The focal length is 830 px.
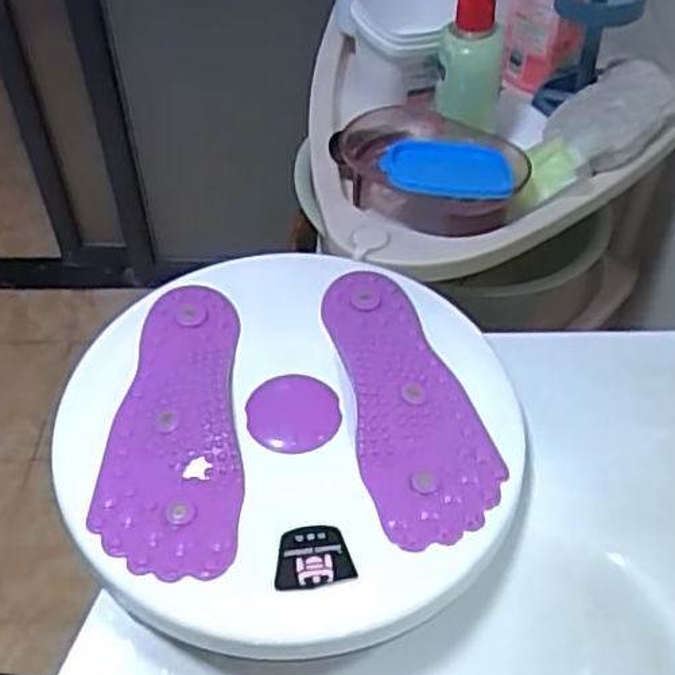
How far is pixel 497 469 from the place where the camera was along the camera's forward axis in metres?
0.451

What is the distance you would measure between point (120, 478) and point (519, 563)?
0.226 meters

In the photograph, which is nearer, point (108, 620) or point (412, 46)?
point (108, 620)

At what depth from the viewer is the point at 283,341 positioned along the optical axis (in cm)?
51.4

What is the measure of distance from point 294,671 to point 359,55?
609mm

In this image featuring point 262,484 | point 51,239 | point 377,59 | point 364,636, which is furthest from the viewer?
point 51,239

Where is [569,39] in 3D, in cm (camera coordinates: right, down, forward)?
(21.1, -27.1, 75.3)

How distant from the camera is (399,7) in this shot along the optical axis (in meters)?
0.724

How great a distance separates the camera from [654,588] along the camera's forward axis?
444 mm

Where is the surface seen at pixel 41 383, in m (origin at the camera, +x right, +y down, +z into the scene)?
(-0.573, 0.089, 1.635)

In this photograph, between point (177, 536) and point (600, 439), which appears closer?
point (177, 536)

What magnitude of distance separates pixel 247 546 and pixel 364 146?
0.380 metres

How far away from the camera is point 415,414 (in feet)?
1.538

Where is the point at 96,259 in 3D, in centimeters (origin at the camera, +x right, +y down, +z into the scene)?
(-53.2, -17.2, 186.2)

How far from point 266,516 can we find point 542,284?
40.6 cm

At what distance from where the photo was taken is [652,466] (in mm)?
492

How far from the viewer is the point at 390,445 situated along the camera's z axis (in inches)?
18.00

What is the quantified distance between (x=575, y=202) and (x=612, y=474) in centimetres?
24.8

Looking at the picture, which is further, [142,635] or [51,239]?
[51,239]

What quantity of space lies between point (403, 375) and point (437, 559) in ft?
0.374

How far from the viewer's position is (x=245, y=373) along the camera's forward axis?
49.3cm

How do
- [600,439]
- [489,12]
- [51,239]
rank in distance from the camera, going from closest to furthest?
[600,439], [489,12], [51,239]

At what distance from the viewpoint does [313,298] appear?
21.17 inches
